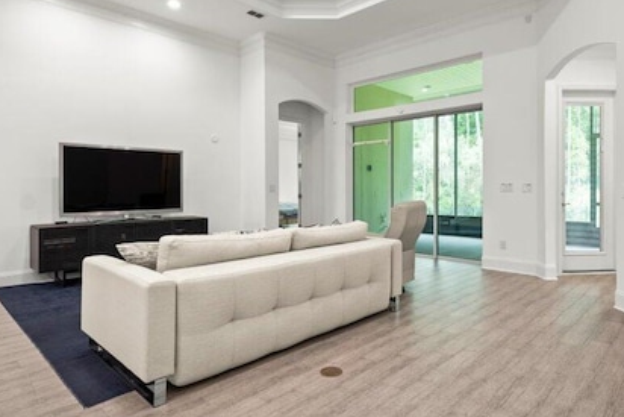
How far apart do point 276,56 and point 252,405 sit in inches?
223

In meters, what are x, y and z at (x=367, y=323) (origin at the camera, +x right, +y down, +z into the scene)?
(0.49, 0.97, 3.42)

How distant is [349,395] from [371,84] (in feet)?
20.0

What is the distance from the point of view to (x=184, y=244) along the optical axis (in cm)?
247

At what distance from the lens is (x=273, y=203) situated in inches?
264

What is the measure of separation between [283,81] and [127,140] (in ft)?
8.54

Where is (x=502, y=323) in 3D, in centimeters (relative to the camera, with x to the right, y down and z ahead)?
(163, 97, 331)

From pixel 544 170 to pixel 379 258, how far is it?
2832 millimetres

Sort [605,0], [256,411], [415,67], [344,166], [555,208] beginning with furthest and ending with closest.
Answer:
1. [344,166]
2. [415,67]
3. [555,208]
4. [605,0]
5. [256,411]

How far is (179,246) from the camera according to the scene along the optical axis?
96.4 inches

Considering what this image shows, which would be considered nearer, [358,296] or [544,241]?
[358,296]

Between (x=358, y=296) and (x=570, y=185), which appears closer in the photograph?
(x=358, y=296)

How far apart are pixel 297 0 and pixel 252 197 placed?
10.3 feet

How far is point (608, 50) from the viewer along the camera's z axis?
15.5 ft

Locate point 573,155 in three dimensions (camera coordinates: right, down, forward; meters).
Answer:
(3.50, -0.71, 5.01)

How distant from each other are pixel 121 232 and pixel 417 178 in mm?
4568

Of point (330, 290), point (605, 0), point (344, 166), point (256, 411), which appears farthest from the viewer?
point (344, 166)

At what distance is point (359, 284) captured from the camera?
10.8 feet

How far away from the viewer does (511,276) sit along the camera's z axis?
16.2 ft

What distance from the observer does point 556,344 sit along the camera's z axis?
285 cm

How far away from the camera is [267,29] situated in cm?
621

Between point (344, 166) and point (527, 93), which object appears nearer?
point (527, 93)

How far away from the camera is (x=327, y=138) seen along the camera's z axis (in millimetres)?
7617
